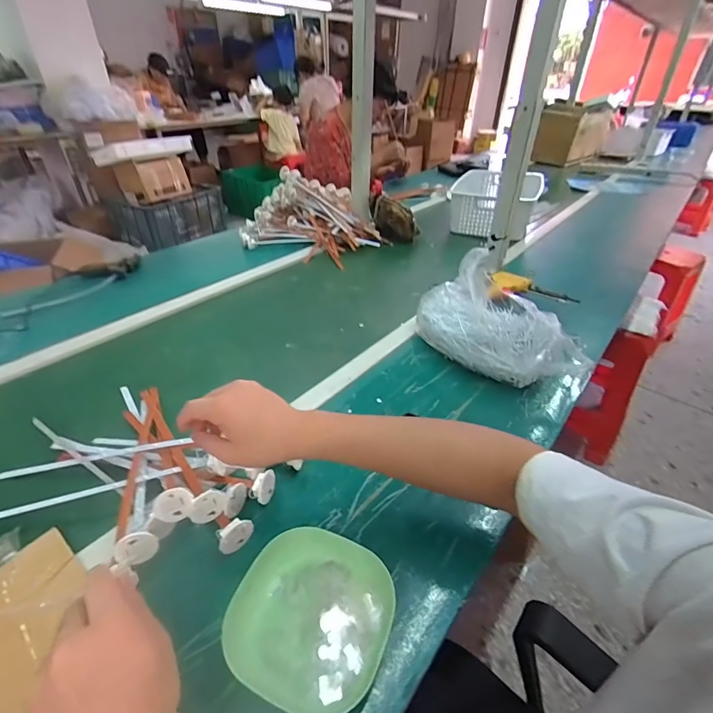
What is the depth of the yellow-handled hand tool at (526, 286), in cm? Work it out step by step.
Opposite edges: (491, 294), (579, 301)
Real size across the line of sight: about 20.0 cm
Size in the image = sqrt((579 - 491)^2 + (301 - 294)^2) = 88 px
Focal length: about 390 px
Distance from the camera = focal length * real size / size in the image = 390 * 20.0 / 88 = 88.6 cm
